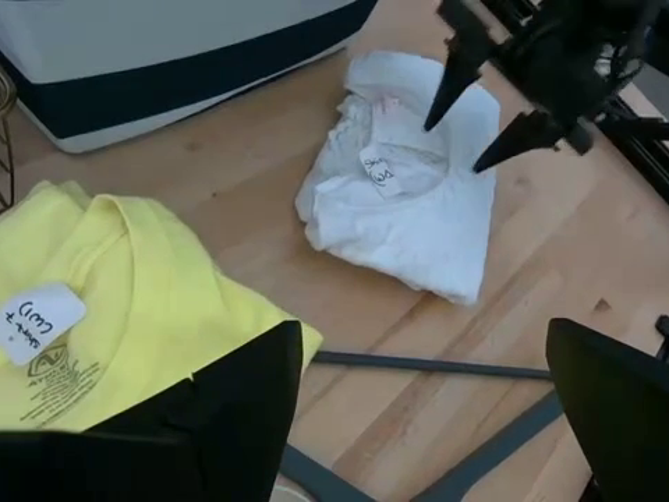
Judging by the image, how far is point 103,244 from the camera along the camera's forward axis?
299 millimetres

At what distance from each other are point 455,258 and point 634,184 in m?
0.403

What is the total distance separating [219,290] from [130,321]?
0.055m

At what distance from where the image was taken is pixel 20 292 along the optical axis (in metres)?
0.288

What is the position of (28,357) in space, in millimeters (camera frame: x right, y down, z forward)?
(-174, 61, 274)

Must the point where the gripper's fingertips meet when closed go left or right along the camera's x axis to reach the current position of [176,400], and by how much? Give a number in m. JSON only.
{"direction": "left", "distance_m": 0.044}

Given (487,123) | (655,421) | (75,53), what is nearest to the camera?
(655,421)

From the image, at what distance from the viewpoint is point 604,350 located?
80 mm

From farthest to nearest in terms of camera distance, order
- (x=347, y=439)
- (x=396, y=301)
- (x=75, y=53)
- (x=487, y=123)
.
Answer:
1. (x=487, y=123)
2. (x=396, y=301)
3. (x=347, y=439)
4. (x=75, y=53)

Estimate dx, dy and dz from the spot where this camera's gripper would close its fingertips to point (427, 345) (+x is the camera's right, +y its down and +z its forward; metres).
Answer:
(0.065, 0.067, 0.302)

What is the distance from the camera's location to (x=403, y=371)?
0.392 meters

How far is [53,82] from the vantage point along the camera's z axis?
11.75 inches

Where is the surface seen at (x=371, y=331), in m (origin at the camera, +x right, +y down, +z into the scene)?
(0.033, 0.071, 0.399)

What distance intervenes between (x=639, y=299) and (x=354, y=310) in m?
0.379

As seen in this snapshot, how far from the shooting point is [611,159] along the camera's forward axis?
2.041 feet

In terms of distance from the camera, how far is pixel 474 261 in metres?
0.420

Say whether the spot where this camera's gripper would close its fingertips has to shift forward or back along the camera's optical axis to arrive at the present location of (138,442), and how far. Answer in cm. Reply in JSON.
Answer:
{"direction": "back", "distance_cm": 5.8}

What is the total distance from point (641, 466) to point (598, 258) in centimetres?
53.8

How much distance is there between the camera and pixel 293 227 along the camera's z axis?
0.420 meters

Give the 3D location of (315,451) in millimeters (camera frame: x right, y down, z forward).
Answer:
(-14, 153, 345)

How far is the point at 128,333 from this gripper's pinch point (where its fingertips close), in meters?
0.232

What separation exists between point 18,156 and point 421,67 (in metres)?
0.371

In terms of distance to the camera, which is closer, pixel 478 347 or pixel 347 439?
pixel 347 439

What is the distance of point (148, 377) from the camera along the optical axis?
288 millimetres
